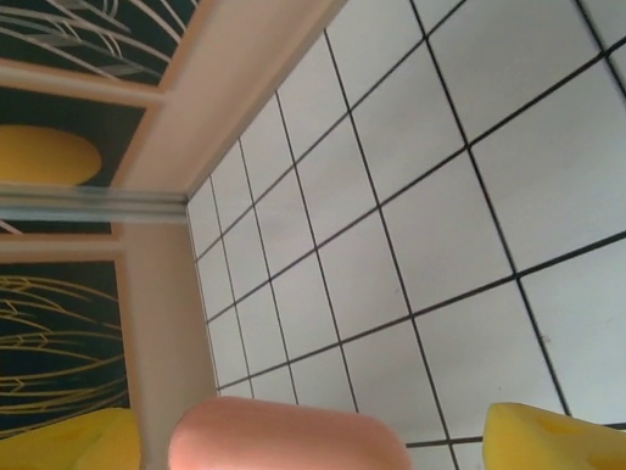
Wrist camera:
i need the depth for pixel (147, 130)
It's roughly 64.5 cm from the lens.
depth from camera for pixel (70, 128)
It's 60.1 cm away.
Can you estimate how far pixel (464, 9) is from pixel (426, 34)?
Around 3.6 cm.
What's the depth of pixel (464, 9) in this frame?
That's 35.9 cm.
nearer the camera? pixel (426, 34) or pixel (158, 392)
Pixel (426, 34), I think.
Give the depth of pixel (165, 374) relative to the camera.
72.6 cm or so.
